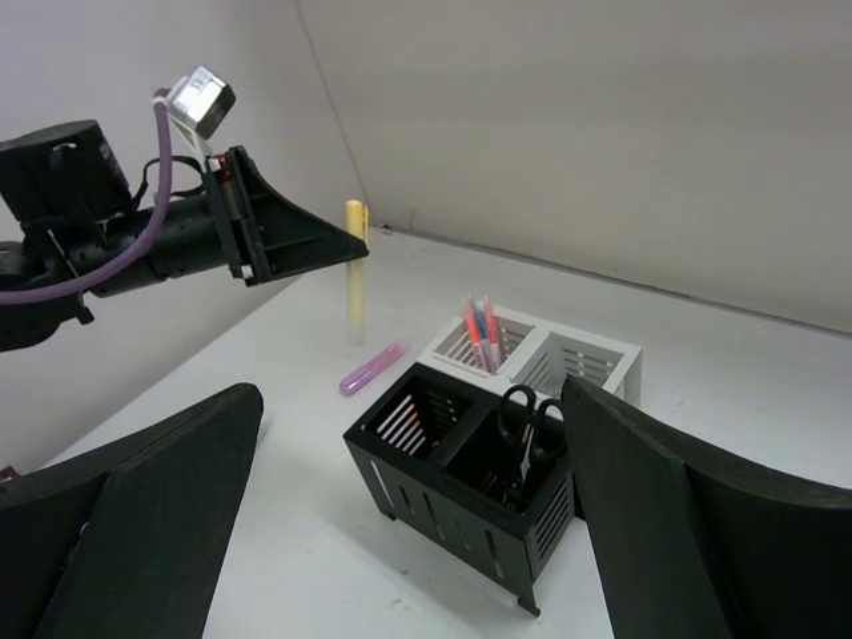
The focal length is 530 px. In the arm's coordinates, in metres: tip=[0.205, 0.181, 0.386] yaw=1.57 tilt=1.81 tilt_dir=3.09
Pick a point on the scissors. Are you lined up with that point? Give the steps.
Scissors: pixel (527, 414)
Spot straight below the gripper: below the picture
Error right in the picture ~ 0.039 m
Error up in the picture ~ 0.184 m
Picture right, in the arm's axes = (cos(yaw), sin(yaw)) = (cos(1.57), sin(1.57)) = (0.001, 1.000)
Picture up, in the arm's axes = (-sin(yaw), cos(yaw)) = (-1.000, 0.001)
Move = error right * picture right + error up * picture up = 0.039 * (0.001, 1.000) + 0.184 * (-1.000, 0.001) = (-0.184, 0.039) m
Target = tip + move = (0.205, 0.181) + (-0.184, 0.039) = (0.021, 0.220) m
Length of the move = sqrt((-0.184)**2 + 0.039**2) = 0.188 m
Lined up (within 0.02 m)? 0.188 >= 0.02, so no
